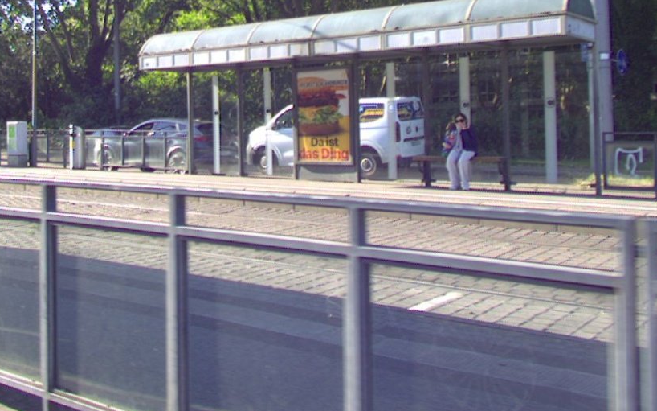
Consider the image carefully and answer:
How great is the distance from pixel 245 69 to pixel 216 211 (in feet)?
14.1

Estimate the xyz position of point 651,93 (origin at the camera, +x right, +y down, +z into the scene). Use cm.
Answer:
(1047, -368, 2874)

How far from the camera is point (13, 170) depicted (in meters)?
20.1

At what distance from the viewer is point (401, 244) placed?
1009cm

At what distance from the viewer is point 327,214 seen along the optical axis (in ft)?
41.6

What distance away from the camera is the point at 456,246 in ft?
33.1

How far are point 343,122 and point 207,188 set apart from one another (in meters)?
2.90

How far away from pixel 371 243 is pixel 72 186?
7949 mm

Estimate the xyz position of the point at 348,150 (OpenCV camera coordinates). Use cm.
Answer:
(34, -102, 1542)

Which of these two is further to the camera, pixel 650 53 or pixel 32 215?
pixel 650 53

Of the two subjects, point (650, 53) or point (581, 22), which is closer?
point (581, 22)

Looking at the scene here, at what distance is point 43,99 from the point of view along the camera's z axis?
137 feet

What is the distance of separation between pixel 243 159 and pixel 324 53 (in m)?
6.01

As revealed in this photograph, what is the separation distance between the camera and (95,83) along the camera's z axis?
37.8 meters

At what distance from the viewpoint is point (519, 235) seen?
10958mm

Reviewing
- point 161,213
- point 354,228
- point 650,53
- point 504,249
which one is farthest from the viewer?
point 650,53

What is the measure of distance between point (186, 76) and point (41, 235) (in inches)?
297

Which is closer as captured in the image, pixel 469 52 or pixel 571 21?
pixel 571 21

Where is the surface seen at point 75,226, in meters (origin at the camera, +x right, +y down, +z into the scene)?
(-3.72, 0.34, 11.54)

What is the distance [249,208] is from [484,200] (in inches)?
146

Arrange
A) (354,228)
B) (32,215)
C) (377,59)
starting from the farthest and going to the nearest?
(377,59) > (32,215) > (354,228)

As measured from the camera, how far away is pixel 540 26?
11.9m

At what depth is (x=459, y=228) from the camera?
11375 mm
